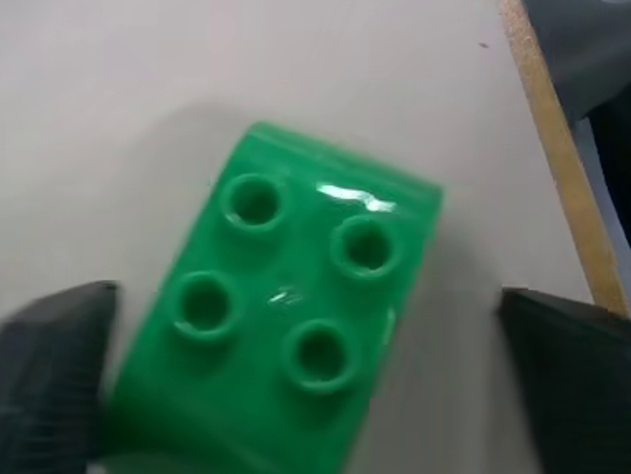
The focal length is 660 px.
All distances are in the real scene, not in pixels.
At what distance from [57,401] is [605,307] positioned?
0.078 meters

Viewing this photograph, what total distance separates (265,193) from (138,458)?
0.040 meters

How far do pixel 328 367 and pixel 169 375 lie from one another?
0.79 inches

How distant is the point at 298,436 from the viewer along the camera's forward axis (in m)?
0.078

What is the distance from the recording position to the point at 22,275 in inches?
4.09

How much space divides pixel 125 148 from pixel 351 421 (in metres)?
0.063

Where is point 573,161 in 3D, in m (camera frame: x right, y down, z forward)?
(0.043, -0.012, 0.112)

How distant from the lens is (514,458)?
3.68 inches

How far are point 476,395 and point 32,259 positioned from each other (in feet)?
0.242

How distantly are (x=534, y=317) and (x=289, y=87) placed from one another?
5.8 centimetres

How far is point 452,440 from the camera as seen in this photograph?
0.094 m

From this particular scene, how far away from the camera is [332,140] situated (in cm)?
11.4

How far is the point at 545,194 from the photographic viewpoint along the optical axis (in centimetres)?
11.1

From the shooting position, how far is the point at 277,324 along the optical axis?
3.26 inches

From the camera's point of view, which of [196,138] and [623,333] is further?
[196,138]

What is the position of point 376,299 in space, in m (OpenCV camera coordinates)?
(0.008, 0.008, 0.085)

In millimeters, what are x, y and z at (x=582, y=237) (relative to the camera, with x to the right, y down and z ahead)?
(42, 0, 107)

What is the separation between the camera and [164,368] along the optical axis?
8.1 centimetres

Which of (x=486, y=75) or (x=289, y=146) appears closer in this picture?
(x=289, y=146)

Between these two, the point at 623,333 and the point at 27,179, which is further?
the point at 27,179

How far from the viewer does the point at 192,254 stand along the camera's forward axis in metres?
0.085
